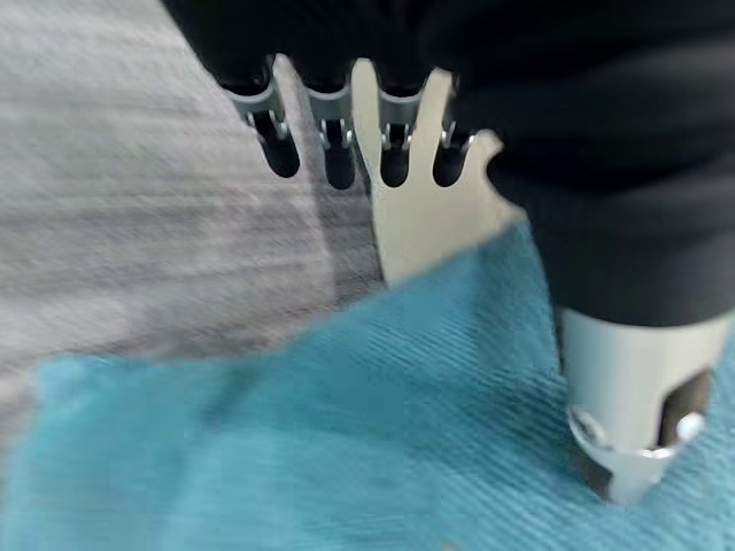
straight-line distance point [241, 449] to point [690, 423] (centimetres) = 11.6
straight-line distance point [466, 417] to point [494, 369] (centimetres) = 1.6
straight-line distance point [511, 304] to point [600, 444] (centimetres) = 4.7
depth to point [511, 304] (centimetres) = 10.7
range to point [466, 417] (centimetres) = 9.5
farther target (point [600, 444], point [494, 369]) = point [494, 369]
depth of point [690, 423] (centimetres) = 6.0
extra camera distance point [76, 476] compared to point [241, 449] (centimetres) = 2.3
